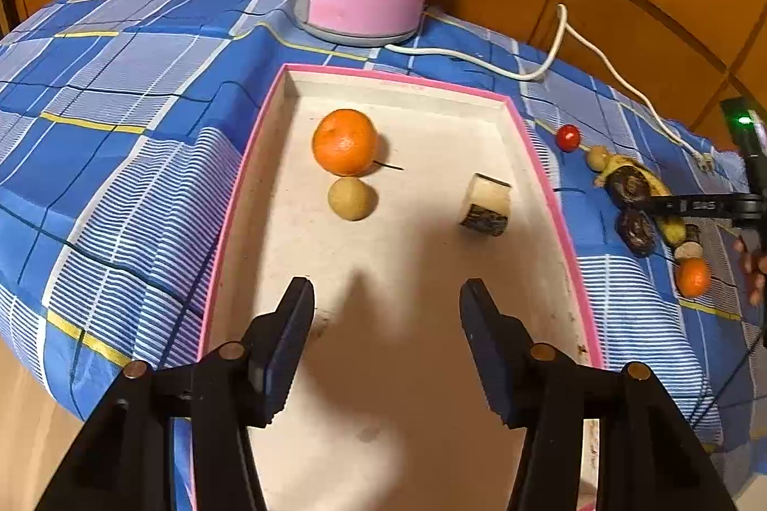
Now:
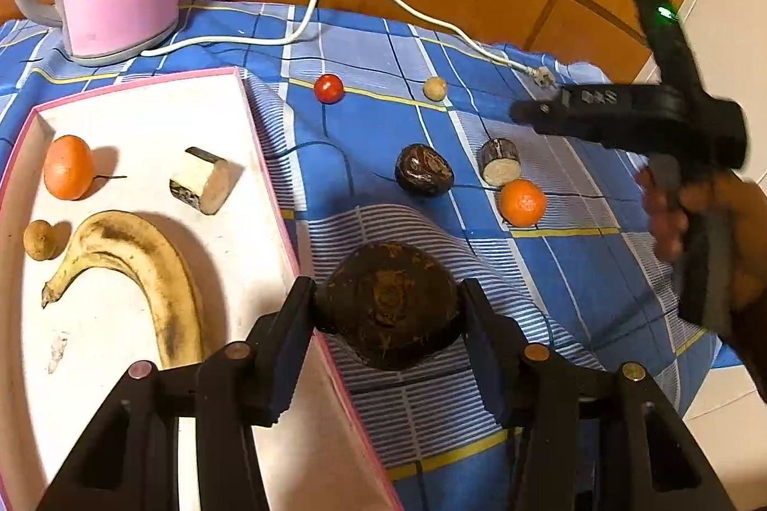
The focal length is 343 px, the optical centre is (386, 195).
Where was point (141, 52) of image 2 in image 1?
[386, 45]
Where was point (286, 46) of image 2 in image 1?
[522, 83]
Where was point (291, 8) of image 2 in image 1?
[514, 42]
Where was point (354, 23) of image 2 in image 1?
[568, 73]
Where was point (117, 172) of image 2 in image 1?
[391, 161]
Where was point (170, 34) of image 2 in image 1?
[412, 35]
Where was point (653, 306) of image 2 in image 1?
[748, 390]
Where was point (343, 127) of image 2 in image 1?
[578, 177]
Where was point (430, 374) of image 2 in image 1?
hidden
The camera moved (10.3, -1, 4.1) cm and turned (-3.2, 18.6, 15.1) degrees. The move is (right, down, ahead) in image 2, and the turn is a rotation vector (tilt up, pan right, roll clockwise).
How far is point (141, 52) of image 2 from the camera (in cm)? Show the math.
Match in image 1: (386, 45)
Lens distortion: too large to triangulate
Estimated depth ≈ 26.2 cm
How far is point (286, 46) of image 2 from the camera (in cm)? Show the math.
Match in image 1: (522, 83)
Lens distortion: too large to triangulate
Estimated depth ≈ 33.3 cm
